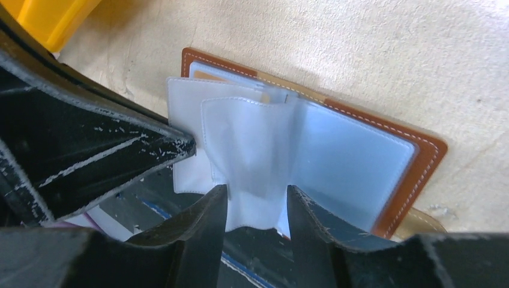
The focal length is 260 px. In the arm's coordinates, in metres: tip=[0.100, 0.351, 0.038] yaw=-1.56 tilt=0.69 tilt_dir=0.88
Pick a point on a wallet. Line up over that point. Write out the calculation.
Wallet: at (361, 159)
Spot straight below the gripper: (265, 185)
Offset right in the picture ~ 0.049 m
Offset up in the picture ~ 0.026 m
Picture right, in the arm's axes = (cos(yaw), sin(yaw)) = (cos(-1.56), sin(-1.56)) = (0.011, -1.000)
Picture up, in the arm's axes = (-sin(yaw), cos(yaw)) = (1.000, 0.011)
Move = offset right * picture right + offset up * picture up = 0.049 * (0.011, -1.000) + 0.026 * (1.000, 0.011) = (0.027, -0.049) m
New position = tip + move = (0.100, 0.351) + (0.027, -0.049) = (0.127, 0.302) m
Length of the move = sqrt(0.027**2 + (-0.049)**2) = 0.056 m
Lined up to begin with (within 0.02 m)? 0.056 >= 0.02, so no
